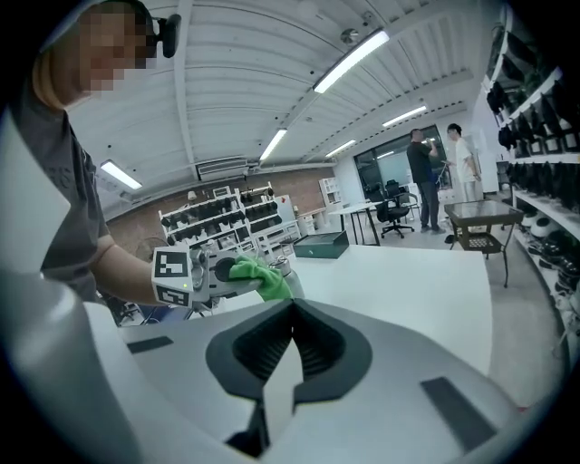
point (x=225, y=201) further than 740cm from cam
no
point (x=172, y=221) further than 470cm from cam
no
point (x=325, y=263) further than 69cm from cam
no
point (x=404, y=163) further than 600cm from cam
no
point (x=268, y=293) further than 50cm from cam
no
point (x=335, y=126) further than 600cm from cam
no
